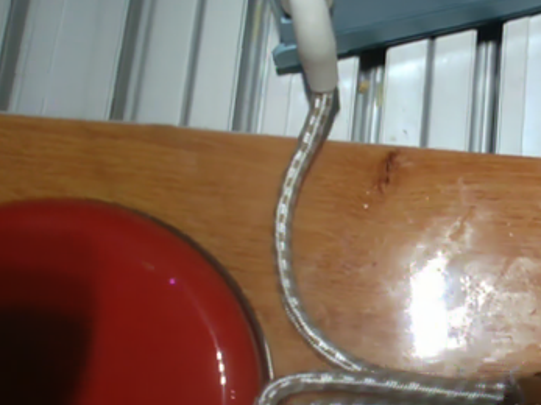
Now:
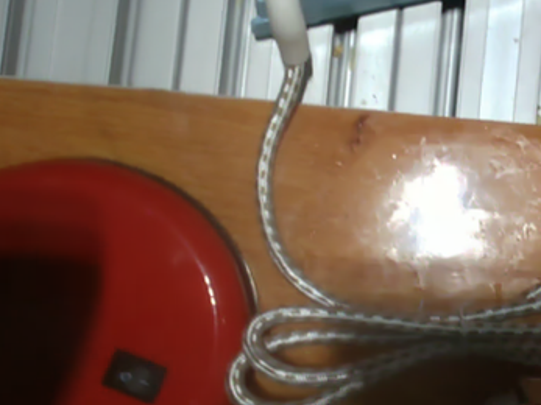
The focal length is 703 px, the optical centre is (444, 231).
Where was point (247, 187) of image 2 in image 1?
[262, 234]
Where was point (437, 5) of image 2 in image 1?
[471, 34]
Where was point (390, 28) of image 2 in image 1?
[421, 60]
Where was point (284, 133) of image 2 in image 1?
[308, 170]
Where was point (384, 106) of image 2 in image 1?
[415, 143]
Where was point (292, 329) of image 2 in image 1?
[311, 400]
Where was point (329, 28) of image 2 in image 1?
[355, 61]
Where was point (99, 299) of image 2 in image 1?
[85, 363]
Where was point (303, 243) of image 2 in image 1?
[324, 297]
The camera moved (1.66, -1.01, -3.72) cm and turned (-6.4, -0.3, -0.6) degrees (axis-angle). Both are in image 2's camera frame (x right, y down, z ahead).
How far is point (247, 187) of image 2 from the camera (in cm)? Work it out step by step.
Same point in image 1: (262, 234)
Lens distortion: small
With the camera's turn undone = (262, 234) rotated by (6.4, 0.3, 0.6) degrees = (265, 153)
Shift in y = 153 − 187 = -34 px
Pixels from centre = 153 − 231 = -78 px
Depth = (focal length × move down − pixels from centre × move ahead) / shift = (703 × (-1.01) − (-78) × (-3.72)) / (-34) = (-710.03 − 290.16) / (-34) = -1000.19 / (-34) = 29.4 cm
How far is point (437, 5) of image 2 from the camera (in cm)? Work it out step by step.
Same point in image 1: (471, 34)
Lens distortion: small
With the camera's turn undone = (471, 34) rotated by (6.4, 0.3, 0.6) degrees = (478, -54)
Shift in y = -54 − 5 = -59 px
Pixels from centre = -54 − 231 = -285 px
Depth = (focal length × move down − pixels from centre × move ahead) / shift = (703 × (-1.01) − (-285) × (-3.72)) / (-59) = (-710.03 − 1060.2) / (-59) = -1770.23 / (-59) = 30.0 cm
